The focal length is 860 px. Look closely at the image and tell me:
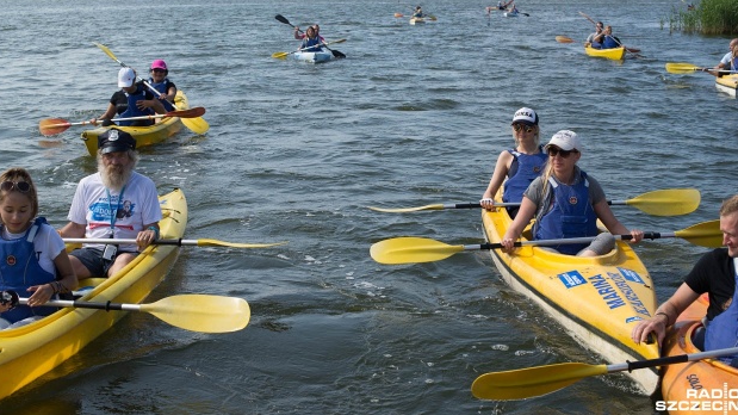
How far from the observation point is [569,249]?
6.11 metres

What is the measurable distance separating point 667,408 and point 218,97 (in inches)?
500

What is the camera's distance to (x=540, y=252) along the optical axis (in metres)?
6.09

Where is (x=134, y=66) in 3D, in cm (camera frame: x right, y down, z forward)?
(-568, -342, 2079)

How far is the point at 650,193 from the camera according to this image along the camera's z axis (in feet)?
23.9

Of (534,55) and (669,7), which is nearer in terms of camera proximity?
(534,55)

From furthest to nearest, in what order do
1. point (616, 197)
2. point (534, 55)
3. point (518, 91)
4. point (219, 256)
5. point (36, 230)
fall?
point (534, 55) > point (518, 91) > point (616, 197) > point (219, 256) > point (36, 230)

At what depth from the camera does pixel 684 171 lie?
1040cm

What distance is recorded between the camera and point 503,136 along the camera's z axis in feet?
41.0

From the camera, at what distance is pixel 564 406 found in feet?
15.8

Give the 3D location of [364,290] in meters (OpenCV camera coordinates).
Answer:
(-0.04, 0.65, 6.71)

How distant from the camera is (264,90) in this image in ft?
55.6

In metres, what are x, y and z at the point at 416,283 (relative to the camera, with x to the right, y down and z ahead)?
(0.38, 0.61, 6.89)

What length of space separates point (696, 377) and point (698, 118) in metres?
10.4

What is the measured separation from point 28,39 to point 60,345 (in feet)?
83.1

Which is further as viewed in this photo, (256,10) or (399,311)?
(256,10)

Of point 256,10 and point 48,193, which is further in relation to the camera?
point 256,10

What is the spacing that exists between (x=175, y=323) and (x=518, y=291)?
2.59 meters

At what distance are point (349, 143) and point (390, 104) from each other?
10.8ft

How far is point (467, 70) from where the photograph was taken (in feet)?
64.2

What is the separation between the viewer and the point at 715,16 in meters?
26.1

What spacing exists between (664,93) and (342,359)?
12.6 m

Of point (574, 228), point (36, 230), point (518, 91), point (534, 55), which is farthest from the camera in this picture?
point (534, 55)
